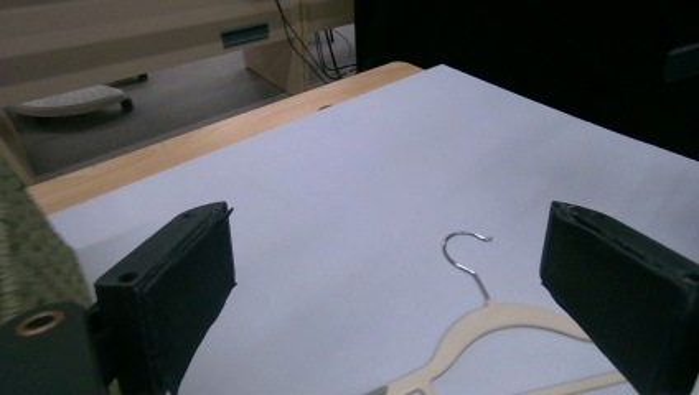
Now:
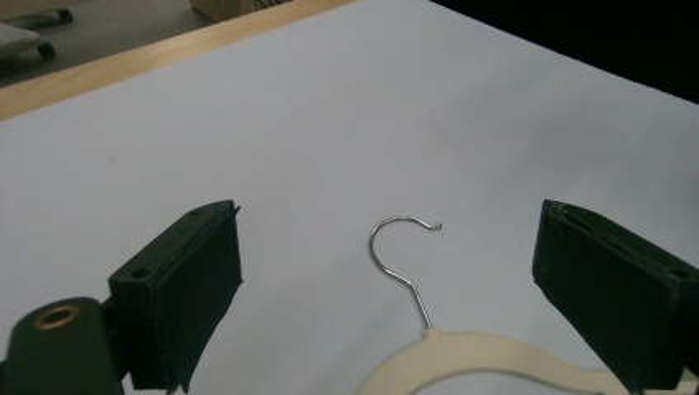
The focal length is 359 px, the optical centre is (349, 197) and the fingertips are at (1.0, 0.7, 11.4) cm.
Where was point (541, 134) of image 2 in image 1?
[560, 176]
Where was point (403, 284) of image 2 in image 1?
[468, 273]
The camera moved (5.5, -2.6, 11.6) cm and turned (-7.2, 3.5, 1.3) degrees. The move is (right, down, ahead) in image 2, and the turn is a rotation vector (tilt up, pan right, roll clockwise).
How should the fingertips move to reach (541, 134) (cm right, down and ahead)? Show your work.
Match in image 1: (560, 176)
Lens distortion: small
Without the rotation = (560, 176) rotated by (7.2, -3.5, -1.3) degrees = (533, 127)
Parallax in x = 533 − 541 = -8 px, too small to triangulate
Depth ≈ 31.2 cm
Right of the camera ≈ 16.8 cm
Down from the camera ≈ -5.6 cm
From the fingertips = (right, down, depth) − fingertips = (16.8, -5.6, 31.2) − (1.0, 0.7, 11.4) = (15.8, -6.3, 19.8) cm
Would closing now pinch that exact spot? no
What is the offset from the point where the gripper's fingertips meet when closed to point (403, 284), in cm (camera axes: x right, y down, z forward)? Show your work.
Match in image 1: (468, 273)
Lens distortion: small
Without the rotation = (468, 273) rotated by (7.2, -3.5, -1.3) degrees = (443, 224)
Parallax in y = 224 − 284 = -60 px
Pixels from centre = 224 − 197 = 27 px
Depth = (focal length × move down − pixels from centre × move ahead) / parallax = (359 × (-2.6) − 27 × 11.6) / (-60) = (-933.4 − 313.2) / (-60) = -1246.6 / (-60) = 20.8 cm
Right of the camera = (x − centre x) × depth / focal length = (403 − 349) × 20.8 / 359 = 3.1 cm
Down from the camera = (y − centre y) × depth / focal length = (284 − 197) × 20.8 / 359 = 5.0 cm
From the fingertips = (right, down, depth) − fingertips = (3.1, 5.0, 20.8) − (1.0, 0.7, 11.4) = (2.1, 4.3, 9.4) cm
Would closing now pinch that exact spot? no
